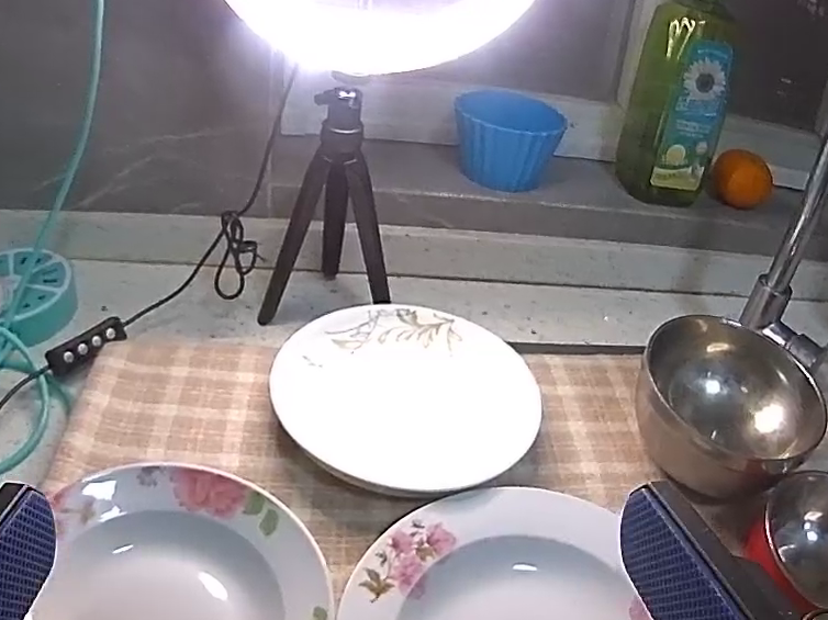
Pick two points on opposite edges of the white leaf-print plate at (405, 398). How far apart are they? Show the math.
Actual size ≈ 18.0 cm
Edges: (270, 399), (540, 399)
Size in pixels = 540 - 270 = 270 px
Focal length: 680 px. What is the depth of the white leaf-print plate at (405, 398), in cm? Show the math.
Distance from the camera = focal length × actual size / size in pixels = 680 × 18.0 / 270 = 45.3 cm
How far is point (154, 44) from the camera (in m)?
0.537
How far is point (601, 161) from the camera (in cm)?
71.4
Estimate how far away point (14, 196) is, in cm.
61.6
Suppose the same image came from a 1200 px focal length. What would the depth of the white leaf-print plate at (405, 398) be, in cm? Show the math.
Distance from the camera = focal length × actual size / size in pixels = 1200 × 18.0 / 270 = 80.0 cm
